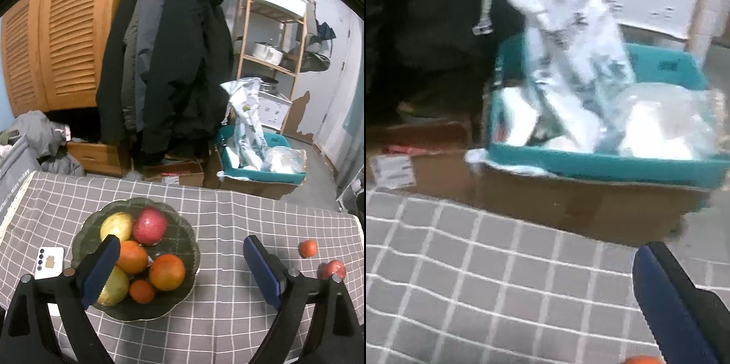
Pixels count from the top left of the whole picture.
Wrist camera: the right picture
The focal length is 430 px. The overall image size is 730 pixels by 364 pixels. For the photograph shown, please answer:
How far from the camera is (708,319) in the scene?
0.275 ft

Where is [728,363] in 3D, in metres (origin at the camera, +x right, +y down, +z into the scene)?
(0.035, 0.035, 0.072)

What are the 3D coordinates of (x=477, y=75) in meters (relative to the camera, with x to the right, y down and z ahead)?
(-0.113, -0.171, 0.673)

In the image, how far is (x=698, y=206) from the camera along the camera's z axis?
647 millimetres

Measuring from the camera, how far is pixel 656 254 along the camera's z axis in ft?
0.355

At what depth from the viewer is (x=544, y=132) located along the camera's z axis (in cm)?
63.0

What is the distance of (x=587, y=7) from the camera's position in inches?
24.51

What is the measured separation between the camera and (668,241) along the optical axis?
3.035ft

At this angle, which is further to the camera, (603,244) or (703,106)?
(703,106)

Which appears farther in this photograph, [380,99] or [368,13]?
[380,99]

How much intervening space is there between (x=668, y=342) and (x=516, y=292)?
31.2 cm

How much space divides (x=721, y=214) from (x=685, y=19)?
491 millimetres

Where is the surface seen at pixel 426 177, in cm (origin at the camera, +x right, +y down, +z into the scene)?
(-22.6, -0.6, 78.4)

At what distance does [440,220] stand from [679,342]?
351 mm

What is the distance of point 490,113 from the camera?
606mm

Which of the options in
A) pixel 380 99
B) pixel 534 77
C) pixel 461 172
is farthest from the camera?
pixel 380 99

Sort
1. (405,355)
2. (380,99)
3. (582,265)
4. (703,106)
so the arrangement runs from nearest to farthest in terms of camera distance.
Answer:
(405,355) → (582,265) → (703,106) → (380,99)

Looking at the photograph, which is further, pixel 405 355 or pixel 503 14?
pixel 503 14

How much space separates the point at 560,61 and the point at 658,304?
20.14 inches

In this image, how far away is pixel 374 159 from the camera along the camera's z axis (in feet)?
2.450

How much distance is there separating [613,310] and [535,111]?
33.8cm

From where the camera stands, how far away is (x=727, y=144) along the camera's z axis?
561mm

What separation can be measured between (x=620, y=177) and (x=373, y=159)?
1.471ft
